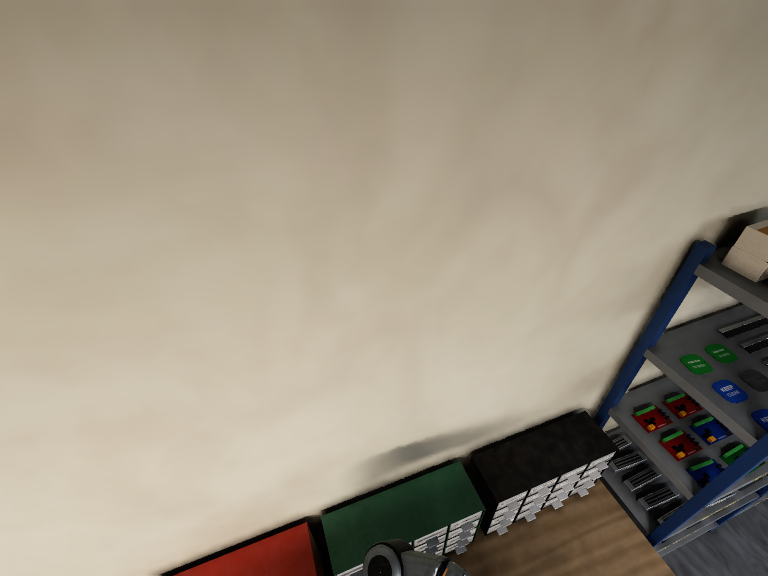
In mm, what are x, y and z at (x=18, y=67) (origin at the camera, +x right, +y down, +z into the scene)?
(-379, -229, 396)

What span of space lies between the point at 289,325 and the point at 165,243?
262mm

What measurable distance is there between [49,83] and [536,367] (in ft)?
4.04

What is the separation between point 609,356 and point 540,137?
0.97 m

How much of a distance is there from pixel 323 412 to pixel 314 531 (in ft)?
2.25

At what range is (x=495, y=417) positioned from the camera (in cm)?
130.1

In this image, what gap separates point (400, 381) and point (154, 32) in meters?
0.82

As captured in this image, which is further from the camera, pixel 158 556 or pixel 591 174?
pixel 158 556

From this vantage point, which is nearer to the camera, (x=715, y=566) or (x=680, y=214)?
(x=680, y=214)

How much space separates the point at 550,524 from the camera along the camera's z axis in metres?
1.46

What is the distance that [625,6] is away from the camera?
0.59 meters

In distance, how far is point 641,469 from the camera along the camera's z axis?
1.66m

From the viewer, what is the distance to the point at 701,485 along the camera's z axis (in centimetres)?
126.3

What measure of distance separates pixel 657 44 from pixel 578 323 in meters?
0.71

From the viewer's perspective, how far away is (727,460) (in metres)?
1.32

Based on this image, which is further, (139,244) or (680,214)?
(680,214)

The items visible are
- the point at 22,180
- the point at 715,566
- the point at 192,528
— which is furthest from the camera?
the point at 715,566

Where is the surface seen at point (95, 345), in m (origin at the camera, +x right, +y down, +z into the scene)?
(-0.465, 0.093, 0.616)

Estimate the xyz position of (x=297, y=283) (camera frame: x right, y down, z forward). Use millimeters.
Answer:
(-154, -8, 682)

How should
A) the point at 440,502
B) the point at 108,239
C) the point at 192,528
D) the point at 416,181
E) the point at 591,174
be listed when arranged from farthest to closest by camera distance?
the point at 440,502
the point at 192,528
the point at 591,174
the point at 416,181
the point at 108,239

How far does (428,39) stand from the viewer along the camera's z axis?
0.52 meters

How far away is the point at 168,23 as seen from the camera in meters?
0.42

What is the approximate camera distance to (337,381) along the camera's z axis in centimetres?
88.7
